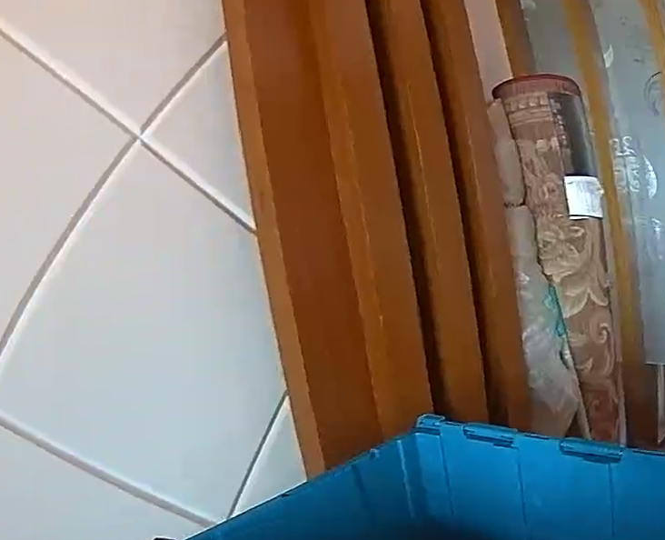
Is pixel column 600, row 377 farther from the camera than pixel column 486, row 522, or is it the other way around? pixel column 600, row 377
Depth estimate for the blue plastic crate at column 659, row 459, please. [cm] approx. 39 centimetres
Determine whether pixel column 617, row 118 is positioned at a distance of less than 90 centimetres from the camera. no
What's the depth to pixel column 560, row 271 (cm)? approx. 112 centimetres
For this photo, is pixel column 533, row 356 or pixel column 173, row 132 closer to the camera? pixel column 173, row 132
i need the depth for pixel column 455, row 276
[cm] approx. 92 centimetres
